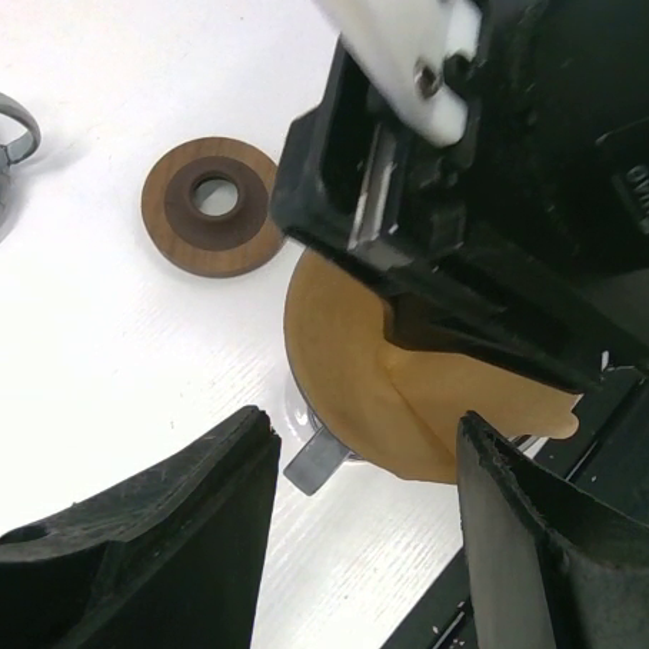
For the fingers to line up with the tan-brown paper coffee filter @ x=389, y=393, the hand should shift 0.6 cm right.
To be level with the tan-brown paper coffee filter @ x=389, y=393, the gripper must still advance 3.3 cm.
